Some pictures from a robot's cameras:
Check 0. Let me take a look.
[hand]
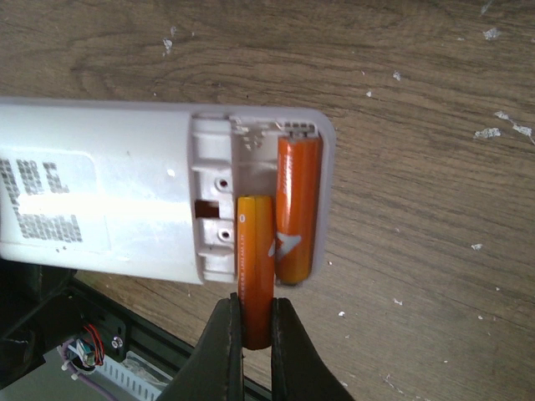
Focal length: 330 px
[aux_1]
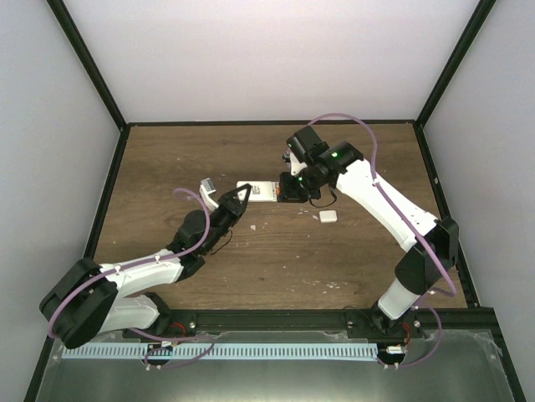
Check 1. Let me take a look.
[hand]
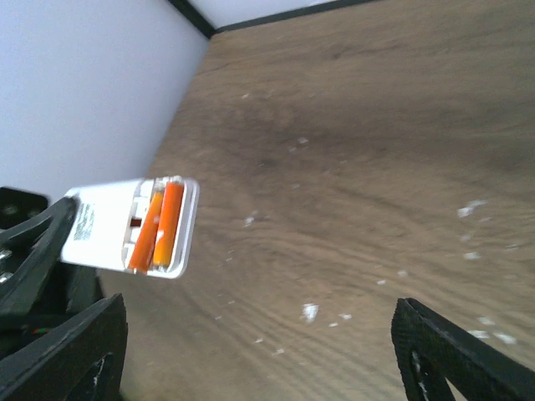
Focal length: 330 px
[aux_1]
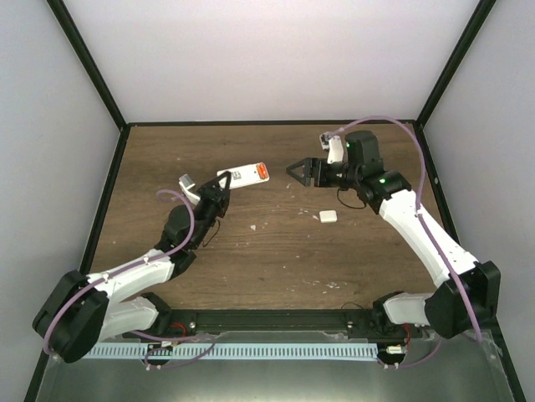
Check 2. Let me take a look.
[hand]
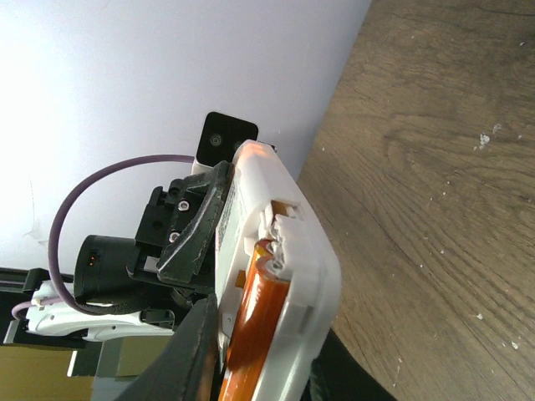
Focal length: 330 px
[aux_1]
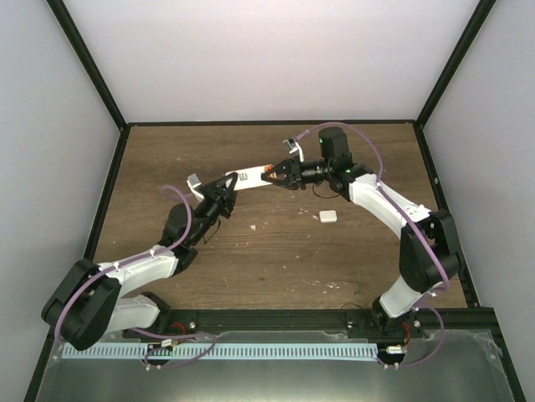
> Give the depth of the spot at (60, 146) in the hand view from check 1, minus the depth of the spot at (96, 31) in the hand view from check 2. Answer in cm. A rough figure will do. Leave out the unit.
10
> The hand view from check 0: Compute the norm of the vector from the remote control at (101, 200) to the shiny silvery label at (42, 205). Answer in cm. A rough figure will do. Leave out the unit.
2
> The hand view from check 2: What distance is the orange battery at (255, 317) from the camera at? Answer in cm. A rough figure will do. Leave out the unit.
7
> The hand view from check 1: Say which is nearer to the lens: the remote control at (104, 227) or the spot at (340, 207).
remote control at (104, 227)
